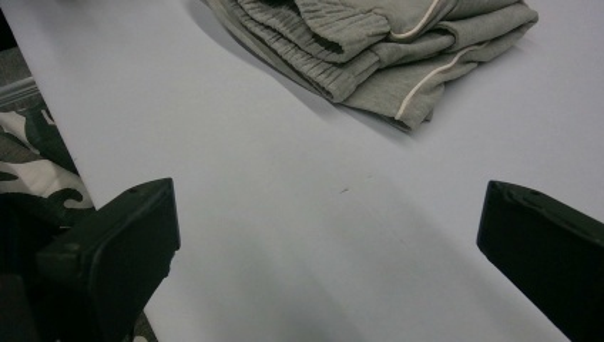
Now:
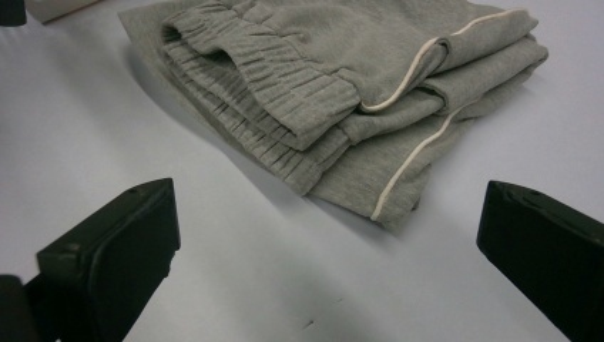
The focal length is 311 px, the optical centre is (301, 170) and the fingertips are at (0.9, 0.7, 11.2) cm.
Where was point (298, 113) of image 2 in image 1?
[343, 32]
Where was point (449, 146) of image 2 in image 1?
[457, 74]
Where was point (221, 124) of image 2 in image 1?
[274, 51]
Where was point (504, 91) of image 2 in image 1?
[502, 44]
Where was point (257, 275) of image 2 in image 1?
[301, 157]
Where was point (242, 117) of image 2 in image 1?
[293, 44]
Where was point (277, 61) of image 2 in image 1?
[324, 3]
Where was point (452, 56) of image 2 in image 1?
[462, 3]
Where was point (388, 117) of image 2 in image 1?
[411, 45]
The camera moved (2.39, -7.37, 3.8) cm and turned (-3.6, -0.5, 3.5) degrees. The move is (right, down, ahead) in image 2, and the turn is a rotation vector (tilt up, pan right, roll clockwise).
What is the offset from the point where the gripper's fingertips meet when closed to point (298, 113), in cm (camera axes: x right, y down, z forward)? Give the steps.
Match in image 1: (343, 32)
Lens distortion: small
With the camera's turn undone = (343, 32) rotated by (3.6, 0.5, -3.5) degrees = (338, 5)
Parallax in y = 5 - 113 = -108 px
Pixels from centre = 5 - 170 = -165 px
Depth = (focal length · move down - pixels from centre · move ahead) / parallax = (311 · (-7.37) - (-165) · 3.8) / (-108) = (-2292.07 - (-627)) / (-108) = -1665.07 / (-108) = 15.4 cm
Right of the camera = (x - centre x) · depth / focal length = (298 - 301) · 15.4 / 311 = -0.1 cm
Down from the camera = (y - centre y) · depth / focal length = (113 - 170) · 15.4 / 311 = -2.8 cm
Offset = (right, down, depth) - fingertips = (-0.1, -2.8, 15.4) - (0.9, 0.7, 11.2) = (-1.0, -3.5, 4.2) cm
Between the fingers? no
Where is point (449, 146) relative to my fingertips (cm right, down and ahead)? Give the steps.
Match in image 1: (457, 74)
Lens distortion: small
With the camera's turn undone = (457, 74) rotated by (3.6, 0.5, -3.5) degrees = (457, 42)
Parallax in y = 42 - 146 = -104 px
Pixels from centre = 42 - 170 = -128 px
Depth = (focal length · move down - pixels from centre · move ahead) / parallax = (311 · (-7.37) - (-128) · 3.8) / (-104) = (-2292.07 - (-486.4)) / (-104) = -1805.67 / (-104) = 17.4 cm
Right of the camera = (x - centre x) · depth / focal length = (449 - 301) · 17.4 / 311 = 8.3 cm
Down from the camera = (y - centre y) · depth / focal length = (146 - 170) · 17.4 / 311 = -1.3 cm
Offset = (right, down, depth) - fingertips = (8.3, -1.3, 17.4) - (0.9, 0.7, 11.2) = (7.4, -2.0, 6.2) cm
Between the fingers? no
